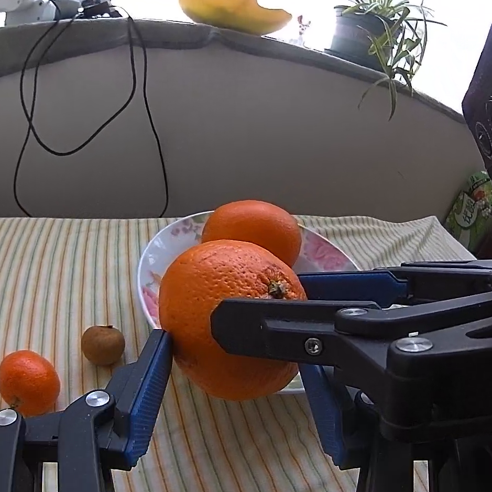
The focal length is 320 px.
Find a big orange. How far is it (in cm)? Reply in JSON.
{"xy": [266, 225], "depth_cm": 22.5}
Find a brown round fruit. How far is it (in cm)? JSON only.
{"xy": [103, 343], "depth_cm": 17.2}
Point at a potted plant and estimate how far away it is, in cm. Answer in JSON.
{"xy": [379, 31], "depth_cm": 37.8}
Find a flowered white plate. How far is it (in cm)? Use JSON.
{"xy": [318, 255], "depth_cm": 27.5}
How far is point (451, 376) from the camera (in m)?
0.045
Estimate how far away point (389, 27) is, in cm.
36.1
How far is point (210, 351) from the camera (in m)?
0.112
